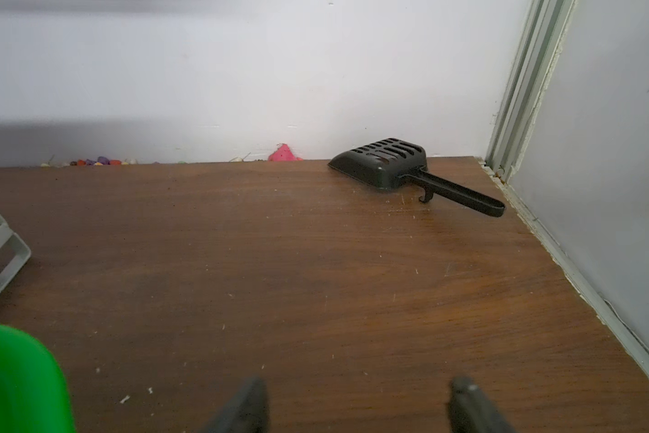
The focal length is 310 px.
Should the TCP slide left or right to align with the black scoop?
Right.
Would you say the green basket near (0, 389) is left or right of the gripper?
Left.
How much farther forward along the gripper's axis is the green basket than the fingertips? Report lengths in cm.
1.1 cm.
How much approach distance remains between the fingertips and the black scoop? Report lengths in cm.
29.4 cm.
